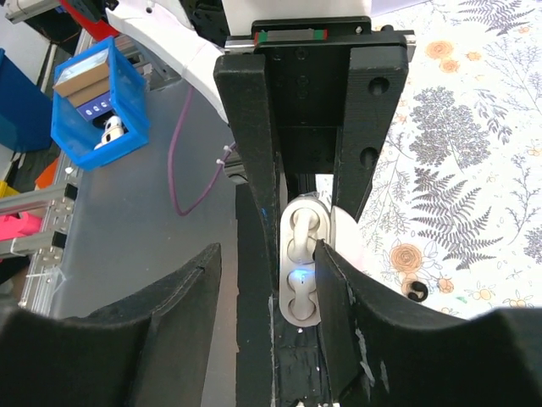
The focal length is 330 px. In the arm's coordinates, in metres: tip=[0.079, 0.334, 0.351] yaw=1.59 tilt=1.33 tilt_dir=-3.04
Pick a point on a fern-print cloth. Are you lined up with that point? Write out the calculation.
Fern-print cloth: pixel (450, 220)
Spot straight below the gripper: (280, 261)
Error right in the picture ~ 0.146 m
Error up in the picture ~ 0.131 m
Picture right, in the arm's axes = (cos(yaw), sin(yaw)) = (cos(1.59), sin(1.59)) = (-0.019, 1.000)
Picture up, in the arm's axes = (-sin(yaw), cos(yaw)) = (-1.000, -0.019)
Move = error right * picture right + error up * picture up = 0.146 * (-0.019, 1.000) + 0.131 * (-1.000, -0.019) = (-0.134, 0.144) m
Target = tip + move = (0.079, 0.334) + (-0.134, 0.144) = (-0.055, 0.478) m
Length of the move = sqrt((-0.134)**2 + 0.144**2) = 0.197 m
Lined up (within 0.02 m)? 0.197 >= 0.02, so no
